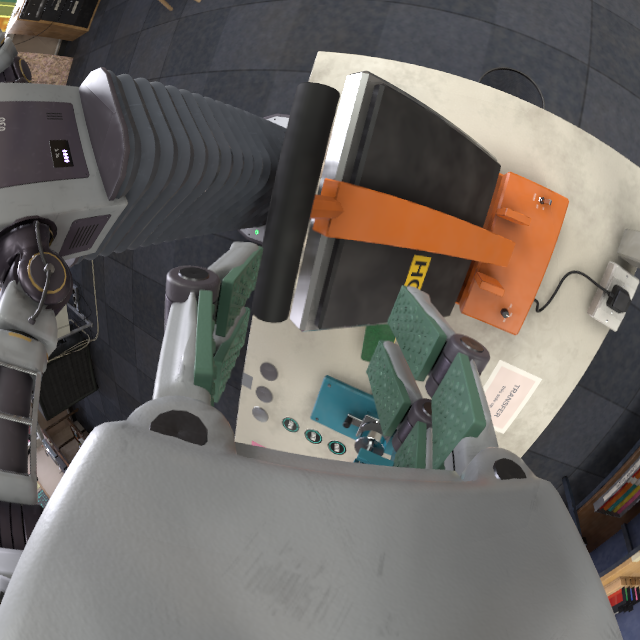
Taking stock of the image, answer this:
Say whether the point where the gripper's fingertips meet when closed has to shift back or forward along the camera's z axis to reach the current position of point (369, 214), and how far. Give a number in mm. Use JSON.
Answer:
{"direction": "forward", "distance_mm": 87}

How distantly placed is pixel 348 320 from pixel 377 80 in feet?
0.714

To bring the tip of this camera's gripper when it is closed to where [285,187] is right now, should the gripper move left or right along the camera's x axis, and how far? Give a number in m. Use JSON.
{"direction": "left", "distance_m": 0.018}

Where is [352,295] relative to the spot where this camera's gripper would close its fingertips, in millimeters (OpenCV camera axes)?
(30, -27, 147)

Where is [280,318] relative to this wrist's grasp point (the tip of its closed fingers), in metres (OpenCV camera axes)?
(-0.024, -0.005, 0.056)

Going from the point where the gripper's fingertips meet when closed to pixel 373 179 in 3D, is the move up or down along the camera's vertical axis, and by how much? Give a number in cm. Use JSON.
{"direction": "up", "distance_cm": 11.7}

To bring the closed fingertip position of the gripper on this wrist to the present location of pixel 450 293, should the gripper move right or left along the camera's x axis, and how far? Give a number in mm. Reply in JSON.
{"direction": "right", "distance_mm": 168}

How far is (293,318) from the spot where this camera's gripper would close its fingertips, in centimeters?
16.5

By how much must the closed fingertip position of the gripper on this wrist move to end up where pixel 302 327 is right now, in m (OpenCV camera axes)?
(-0.016, 0.002, 0.154)

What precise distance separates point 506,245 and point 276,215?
34.8 cm

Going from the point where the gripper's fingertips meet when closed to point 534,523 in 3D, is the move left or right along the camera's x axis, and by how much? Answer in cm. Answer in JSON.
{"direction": "right", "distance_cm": 3.3}

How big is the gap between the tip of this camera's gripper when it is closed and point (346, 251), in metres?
0.135

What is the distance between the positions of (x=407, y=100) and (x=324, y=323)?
0.688 feet

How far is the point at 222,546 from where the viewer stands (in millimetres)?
23

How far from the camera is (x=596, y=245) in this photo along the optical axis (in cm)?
41.4

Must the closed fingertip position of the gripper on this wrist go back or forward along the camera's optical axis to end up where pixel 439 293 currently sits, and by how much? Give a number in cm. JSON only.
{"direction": "forward", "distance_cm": 22.5}

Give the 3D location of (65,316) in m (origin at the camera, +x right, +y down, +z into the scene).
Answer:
(-2.540, -0.035, 2.317)

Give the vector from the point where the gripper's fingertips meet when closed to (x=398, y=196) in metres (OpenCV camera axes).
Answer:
(0.068, -0.112, 0.117)

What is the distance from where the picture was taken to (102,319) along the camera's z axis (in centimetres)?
256.6

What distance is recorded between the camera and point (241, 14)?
44.48 inches
